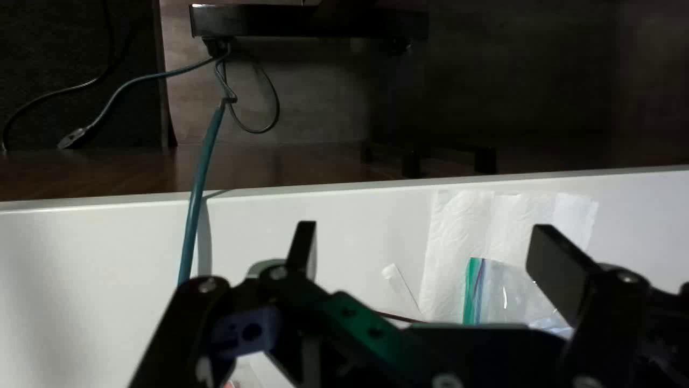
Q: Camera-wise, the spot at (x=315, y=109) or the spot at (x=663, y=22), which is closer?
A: The spot at (x=315, y=109) is closest.
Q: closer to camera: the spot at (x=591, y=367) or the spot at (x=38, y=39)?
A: Going with the spot at (x=591, y=367).
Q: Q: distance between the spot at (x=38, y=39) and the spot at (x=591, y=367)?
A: About 1262 mm.
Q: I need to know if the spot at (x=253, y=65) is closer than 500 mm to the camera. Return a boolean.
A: false
